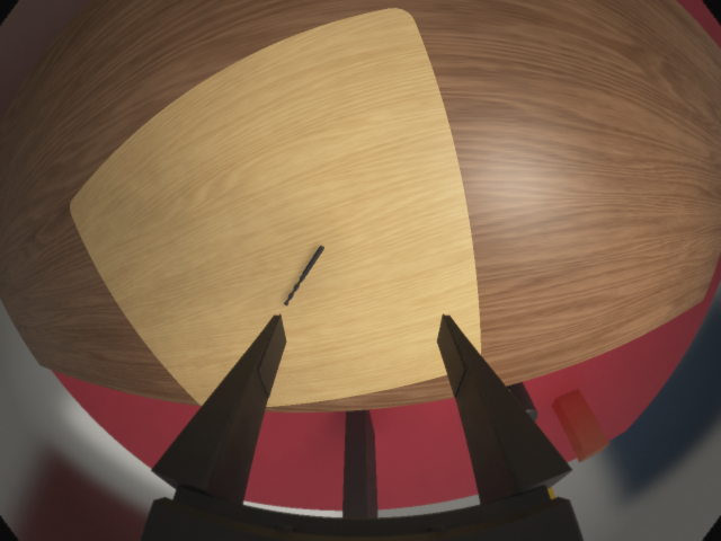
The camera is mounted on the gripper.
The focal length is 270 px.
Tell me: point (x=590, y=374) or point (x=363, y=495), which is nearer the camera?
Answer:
Point (x=363, y=495)
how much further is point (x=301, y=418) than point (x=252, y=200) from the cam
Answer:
About 137.2cm
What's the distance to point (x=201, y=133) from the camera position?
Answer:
About 15.3cm
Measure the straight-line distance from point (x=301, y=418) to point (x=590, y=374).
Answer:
About 222.1cm
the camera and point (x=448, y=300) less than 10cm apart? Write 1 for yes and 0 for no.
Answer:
0
